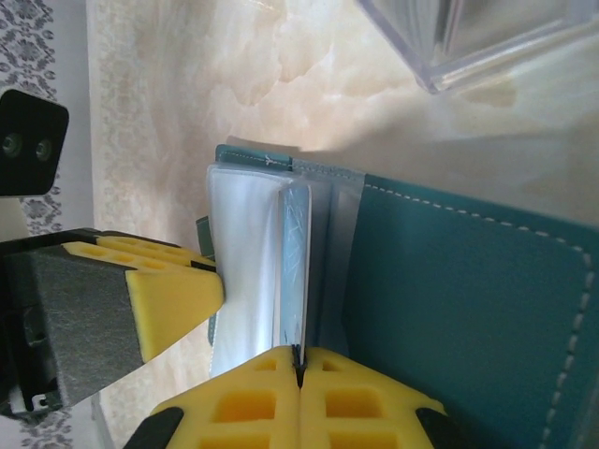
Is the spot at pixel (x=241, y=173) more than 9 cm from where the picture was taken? yes
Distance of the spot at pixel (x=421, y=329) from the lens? 7.9 cm
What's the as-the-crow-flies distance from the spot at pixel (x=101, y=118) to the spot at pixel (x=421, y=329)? 47.7 cm
